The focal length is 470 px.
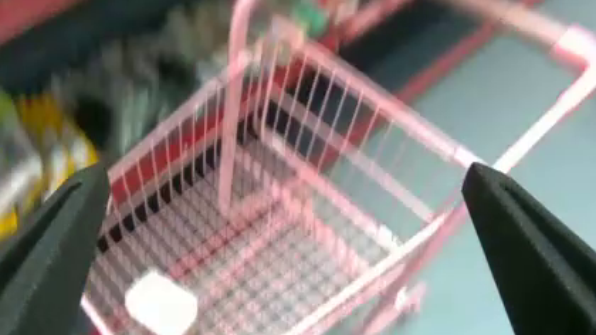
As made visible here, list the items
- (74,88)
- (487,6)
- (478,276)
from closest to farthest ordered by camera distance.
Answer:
(487,6) < (74,88) < (478,276)

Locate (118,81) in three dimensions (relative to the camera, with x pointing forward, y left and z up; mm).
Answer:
(922, 365, 174)

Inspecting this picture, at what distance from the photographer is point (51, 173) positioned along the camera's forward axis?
800 mm

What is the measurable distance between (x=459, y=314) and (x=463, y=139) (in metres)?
0.64

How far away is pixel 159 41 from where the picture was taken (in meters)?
1.01

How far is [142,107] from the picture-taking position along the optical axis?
2.901 feet

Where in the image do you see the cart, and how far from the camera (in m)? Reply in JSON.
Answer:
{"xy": [569, 46], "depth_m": 0.500}

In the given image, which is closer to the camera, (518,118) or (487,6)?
(487,6)

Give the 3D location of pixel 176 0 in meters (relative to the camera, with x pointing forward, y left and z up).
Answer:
(1.054, 0.277, 0.376)

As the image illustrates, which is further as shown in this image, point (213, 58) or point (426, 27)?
point (426, 27)

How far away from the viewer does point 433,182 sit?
4.803 feet

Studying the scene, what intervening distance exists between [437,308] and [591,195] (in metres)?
0.63

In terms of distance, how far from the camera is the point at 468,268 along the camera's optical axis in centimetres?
129.2

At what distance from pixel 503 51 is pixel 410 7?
0.52m

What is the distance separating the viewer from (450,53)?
152.1 cm

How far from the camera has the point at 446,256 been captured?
1283mm

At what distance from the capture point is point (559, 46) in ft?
1.66

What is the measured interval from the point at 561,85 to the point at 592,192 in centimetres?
45.2
